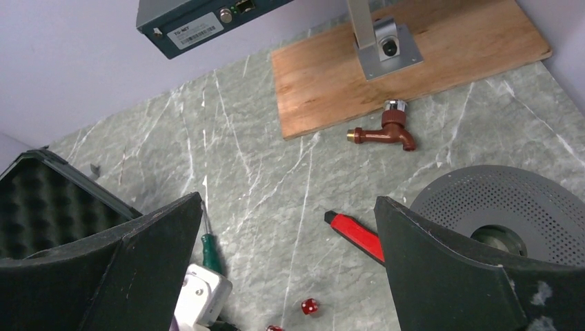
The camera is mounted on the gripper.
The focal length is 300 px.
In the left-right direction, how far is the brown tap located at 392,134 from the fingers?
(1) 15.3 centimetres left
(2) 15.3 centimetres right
2

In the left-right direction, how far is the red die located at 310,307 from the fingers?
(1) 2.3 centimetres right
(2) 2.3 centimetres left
1

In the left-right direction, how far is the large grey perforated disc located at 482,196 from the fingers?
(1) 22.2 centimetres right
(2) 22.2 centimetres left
1

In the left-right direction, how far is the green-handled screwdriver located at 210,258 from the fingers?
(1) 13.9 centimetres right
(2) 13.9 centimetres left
2

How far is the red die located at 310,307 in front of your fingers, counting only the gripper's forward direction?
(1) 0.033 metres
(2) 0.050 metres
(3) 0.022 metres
1

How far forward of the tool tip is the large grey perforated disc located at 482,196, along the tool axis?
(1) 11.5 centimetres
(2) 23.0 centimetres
1

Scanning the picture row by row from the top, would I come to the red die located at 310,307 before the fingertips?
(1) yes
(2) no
2

